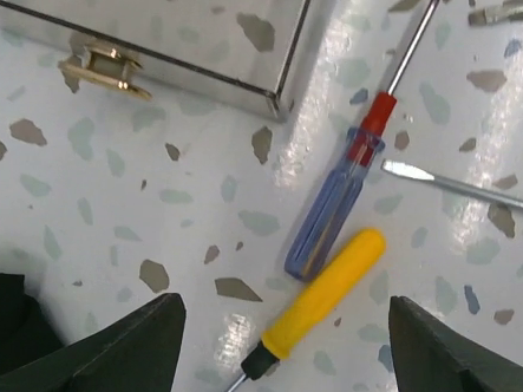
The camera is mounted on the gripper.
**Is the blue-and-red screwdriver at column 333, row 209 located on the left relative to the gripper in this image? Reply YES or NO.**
NO

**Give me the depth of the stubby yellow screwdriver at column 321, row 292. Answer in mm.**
231 millimeters

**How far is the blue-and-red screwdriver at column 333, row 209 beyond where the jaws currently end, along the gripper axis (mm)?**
84 millimeters

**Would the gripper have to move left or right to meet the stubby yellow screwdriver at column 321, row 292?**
right

